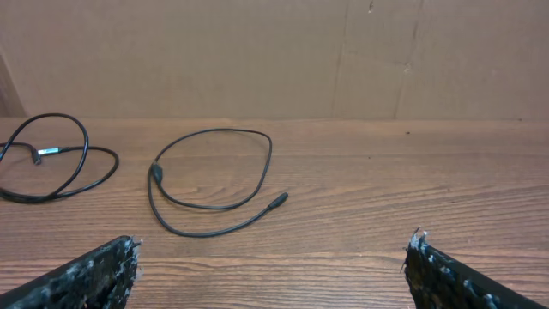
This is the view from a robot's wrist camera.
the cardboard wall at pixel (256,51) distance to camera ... 0.556 m
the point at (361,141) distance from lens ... 0.538 m
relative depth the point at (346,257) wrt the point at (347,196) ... -0.091 m
